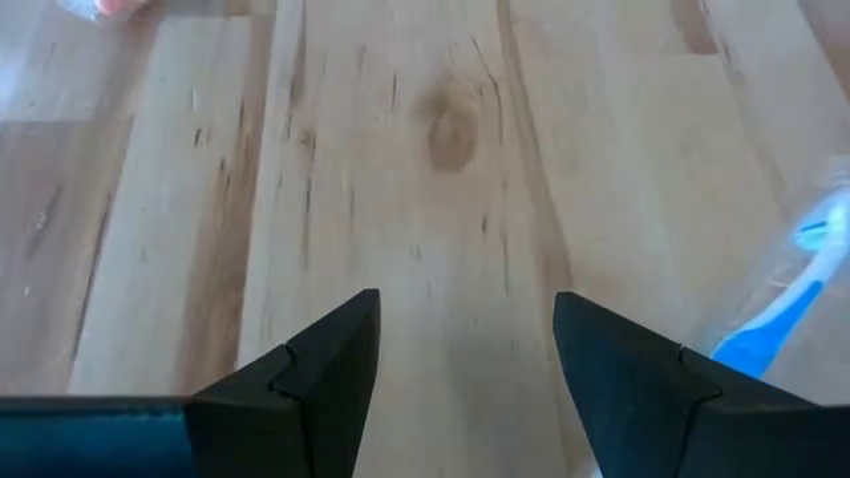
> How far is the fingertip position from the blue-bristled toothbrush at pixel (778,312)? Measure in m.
0.084 m
